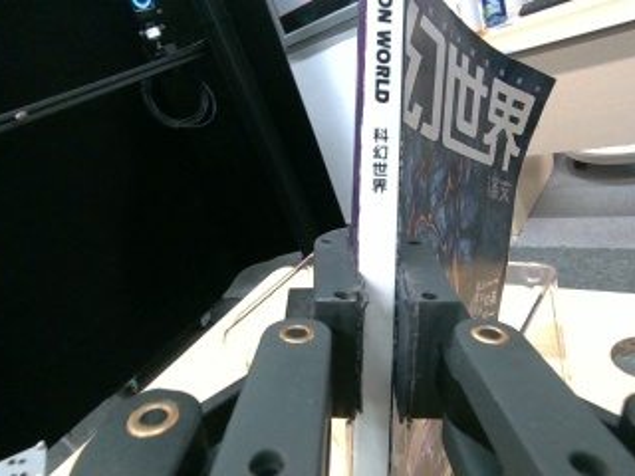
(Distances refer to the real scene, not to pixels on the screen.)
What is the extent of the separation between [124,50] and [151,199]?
504 millimetres

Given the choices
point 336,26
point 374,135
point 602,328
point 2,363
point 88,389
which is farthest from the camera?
point 336,26

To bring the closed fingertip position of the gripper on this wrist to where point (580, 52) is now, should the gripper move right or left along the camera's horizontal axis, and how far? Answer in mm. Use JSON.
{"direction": "right", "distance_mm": 730}

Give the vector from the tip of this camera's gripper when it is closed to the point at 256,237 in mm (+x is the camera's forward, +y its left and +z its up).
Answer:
(1754, 270, 11)

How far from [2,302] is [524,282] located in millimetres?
1387

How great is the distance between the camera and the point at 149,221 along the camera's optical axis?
5.082ft

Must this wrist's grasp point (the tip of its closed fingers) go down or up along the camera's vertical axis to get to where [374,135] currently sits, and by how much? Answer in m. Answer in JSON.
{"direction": "up", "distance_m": 0.027}

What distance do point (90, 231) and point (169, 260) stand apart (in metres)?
0.298

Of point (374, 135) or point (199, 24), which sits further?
point (199, 24)

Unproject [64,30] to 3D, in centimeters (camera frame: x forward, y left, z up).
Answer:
(132.3, 76.9, 63.2)

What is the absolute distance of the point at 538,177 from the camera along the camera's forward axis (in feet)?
6.080

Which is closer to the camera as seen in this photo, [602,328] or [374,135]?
[374,135]

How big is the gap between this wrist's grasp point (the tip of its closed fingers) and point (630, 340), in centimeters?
39.4

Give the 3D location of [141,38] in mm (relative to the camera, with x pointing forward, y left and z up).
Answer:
(1490, 603, 687)

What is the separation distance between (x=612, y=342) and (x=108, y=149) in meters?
1.472

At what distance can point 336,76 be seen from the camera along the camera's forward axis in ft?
5.523

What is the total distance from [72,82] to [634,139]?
1696mm

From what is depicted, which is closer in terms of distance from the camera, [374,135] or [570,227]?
[374,135]

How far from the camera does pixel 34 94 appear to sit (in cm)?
126.6

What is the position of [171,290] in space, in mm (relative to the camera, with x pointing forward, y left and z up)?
(1622, 542, -196)

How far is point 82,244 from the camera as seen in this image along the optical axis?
1.383 metres

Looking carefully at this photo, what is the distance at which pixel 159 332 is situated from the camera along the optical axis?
159.2cm

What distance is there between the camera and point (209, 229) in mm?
1728

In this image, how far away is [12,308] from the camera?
1247 mm

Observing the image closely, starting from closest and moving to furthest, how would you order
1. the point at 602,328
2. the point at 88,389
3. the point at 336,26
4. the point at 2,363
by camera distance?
the point at 602,328 → the point at 2,363 → the point at 88,389 → the point at 336,26

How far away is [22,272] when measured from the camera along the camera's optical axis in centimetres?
126.3

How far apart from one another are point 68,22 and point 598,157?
198.4cm
